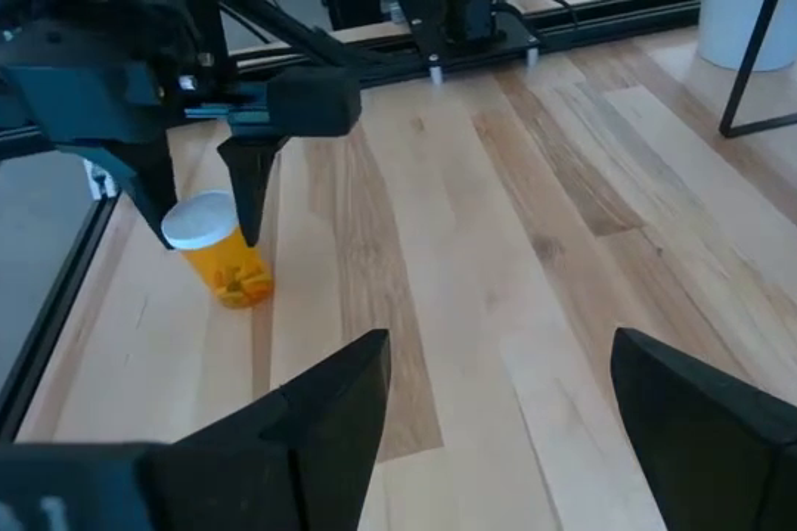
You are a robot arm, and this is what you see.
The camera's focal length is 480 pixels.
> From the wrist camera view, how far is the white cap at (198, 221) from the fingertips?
It's 9.4 inches.
